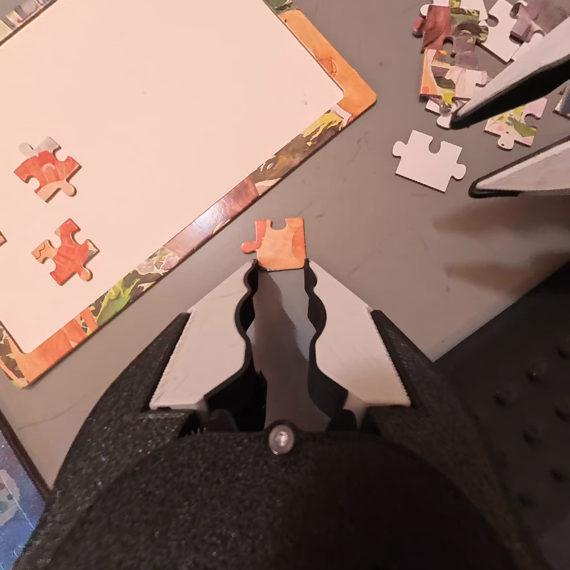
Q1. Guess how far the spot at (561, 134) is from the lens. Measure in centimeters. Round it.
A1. 16

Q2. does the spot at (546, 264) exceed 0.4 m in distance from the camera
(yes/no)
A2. No.

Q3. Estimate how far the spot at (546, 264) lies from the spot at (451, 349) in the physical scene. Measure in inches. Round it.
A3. 3

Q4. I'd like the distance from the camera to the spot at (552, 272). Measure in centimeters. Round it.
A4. 15

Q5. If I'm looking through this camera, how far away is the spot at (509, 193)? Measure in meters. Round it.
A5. 0.09

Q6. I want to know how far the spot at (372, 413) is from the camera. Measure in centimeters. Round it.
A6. 6

